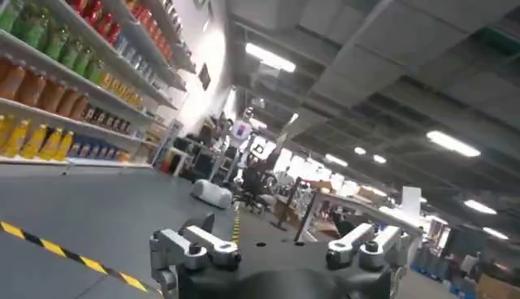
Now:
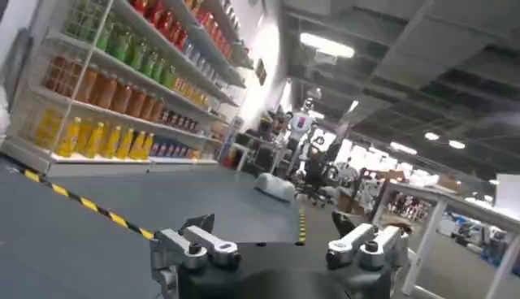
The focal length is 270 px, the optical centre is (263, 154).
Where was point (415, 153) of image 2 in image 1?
[346, 165]
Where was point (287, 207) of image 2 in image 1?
[223, 215]
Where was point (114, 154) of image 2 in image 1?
[18, 153]
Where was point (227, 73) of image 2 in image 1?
[167, 74]
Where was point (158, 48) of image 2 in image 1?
[84, 38]
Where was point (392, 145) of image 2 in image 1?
[327, 156]
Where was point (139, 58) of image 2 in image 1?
[58, 47]
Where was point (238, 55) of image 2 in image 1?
[179, 57]
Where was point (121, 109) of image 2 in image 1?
[30, 101]
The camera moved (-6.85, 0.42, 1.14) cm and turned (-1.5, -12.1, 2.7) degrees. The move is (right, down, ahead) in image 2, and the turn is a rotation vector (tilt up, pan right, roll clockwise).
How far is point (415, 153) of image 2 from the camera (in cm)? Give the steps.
In image 1: (346, 165)
Lens distortion: small
Without the rotation = (346, 165) rotated by (1.5, 12.1, -2.7) degrees = (414, 153)
Parallax in x = 414 - 415 = -1 px, too small to triangulate
Depth by eye ~ 763.4 cm
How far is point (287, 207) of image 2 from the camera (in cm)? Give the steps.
In image 1: (223, 215)
Lens distortion: small
Without the rotation = (223, 215) rotated by (1.5, 12.1, -2.7) degrees = (283, 208)
Parallax in x = 283 - 287 = -4 px, too small to triangulate
Depth by eye ~ 378.5 cm
